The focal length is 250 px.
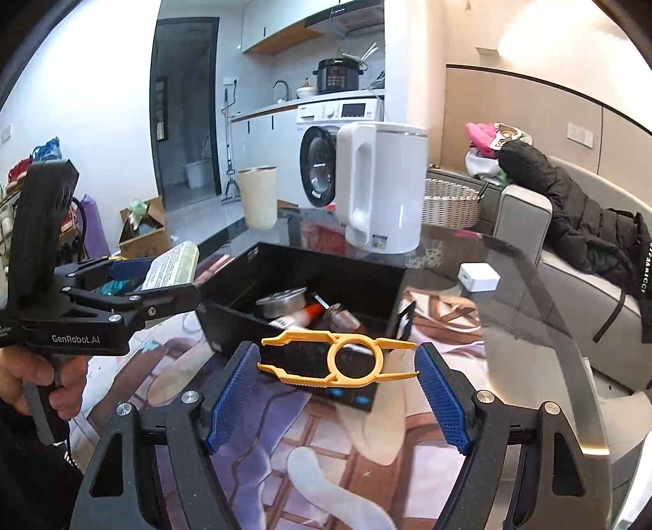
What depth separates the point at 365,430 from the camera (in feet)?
0.541

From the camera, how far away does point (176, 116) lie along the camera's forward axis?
332.5 cm

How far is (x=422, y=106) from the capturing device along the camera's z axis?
1.069m

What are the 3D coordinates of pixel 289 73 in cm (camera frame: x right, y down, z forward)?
(-39.5, -194.7, 200.1)

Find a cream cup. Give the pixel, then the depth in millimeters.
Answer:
(257,196), 483 millimeters

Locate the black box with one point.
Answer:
(243,314)

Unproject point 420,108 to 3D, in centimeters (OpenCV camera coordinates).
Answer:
(47.6, -82.3, 106.2)

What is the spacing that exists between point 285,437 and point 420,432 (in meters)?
0.107

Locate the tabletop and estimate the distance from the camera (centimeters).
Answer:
(531,326), 25.5 centimeters

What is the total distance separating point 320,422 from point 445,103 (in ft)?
5.722

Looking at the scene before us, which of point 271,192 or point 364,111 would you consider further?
point 364,111

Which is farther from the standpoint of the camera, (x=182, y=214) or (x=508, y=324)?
(x=182, y=214)

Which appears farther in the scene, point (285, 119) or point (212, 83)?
point (212, 83)

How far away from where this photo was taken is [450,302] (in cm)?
30.2

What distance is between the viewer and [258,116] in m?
1.822

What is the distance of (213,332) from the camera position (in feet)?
0.698

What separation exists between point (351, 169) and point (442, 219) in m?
0.689

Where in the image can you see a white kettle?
(381, 186)

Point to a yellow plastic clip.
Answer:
(340, 359)

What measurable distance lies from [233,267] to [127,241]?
4.413ft

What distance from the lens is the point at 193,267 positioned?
0.182m

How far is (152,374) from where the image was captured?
0.202 meters
